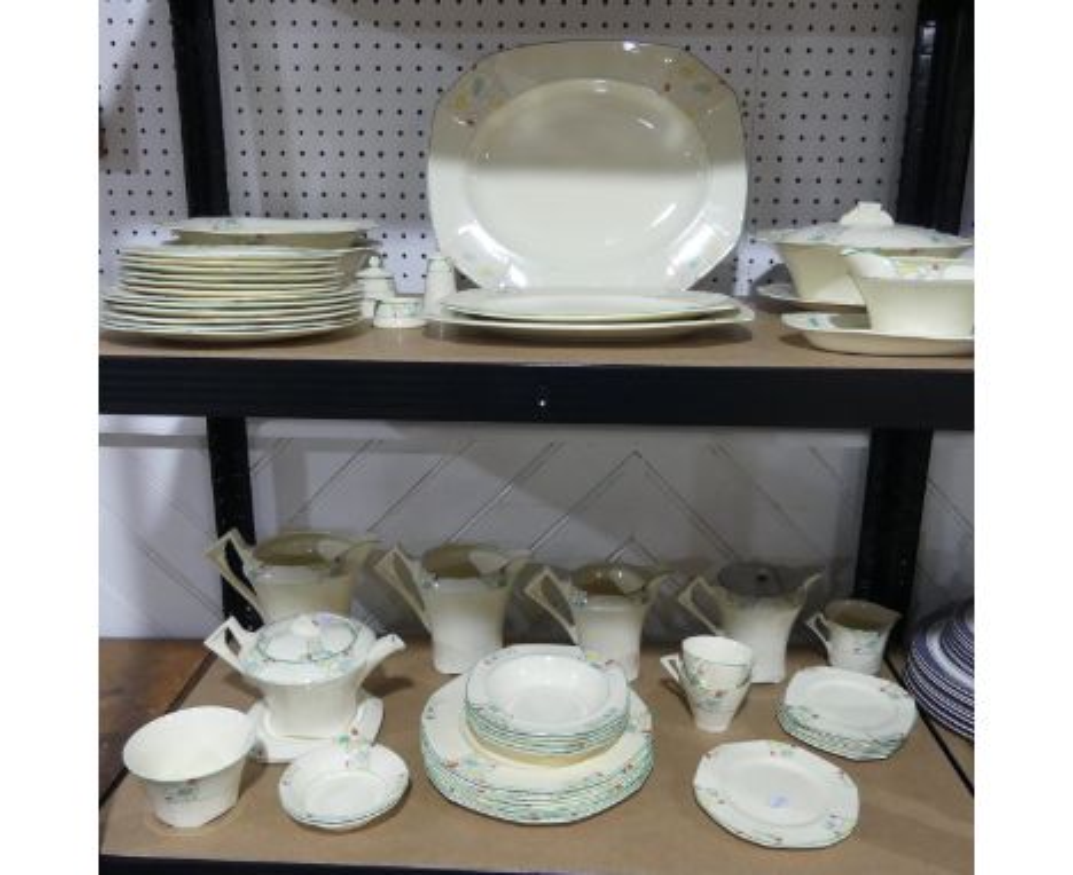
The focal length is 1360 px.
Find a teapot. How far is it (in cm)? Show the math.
Position in the image: (306, 667)
Endpoints: (205, 644), (402, 649)
Span in pixels = sqrt((402 - 205)^2 + (649 - 644)^2) = 197 px
True span: about 22.3 cm
Depth = focal length * true span / span in pixels = 1360 * 22.3 / 197 = 153.9 cm
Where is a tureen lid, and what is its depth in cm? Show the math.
Position in the image: (865, 232)
Endpoints: (757, 234), (970, 241)
Span in pixels = sqrt((970 - 757)^2 + (241 - 234)^2) = 213 px
True span: about 22.5 cm
Depth = focal length * true span / span in pixels = 1360 * 22.5 / 213 = 143.7 cm
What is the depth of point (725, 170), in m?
1.51
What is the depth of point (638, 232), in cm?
155.0
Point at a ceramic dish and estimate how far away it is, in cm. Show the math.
Position in the image: (597, 328)
Endpoints: (429, 321), (755, 317)
Span in pixels = sqrt((755 - 429)^2 + (321 - 317)^2) = 326 px
True span: about 31.3 cm
Depth = focal length * true span / span in pixels = 1360 * 31.3 / 326 = 130.6 cm
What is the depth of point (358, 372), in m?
1.26
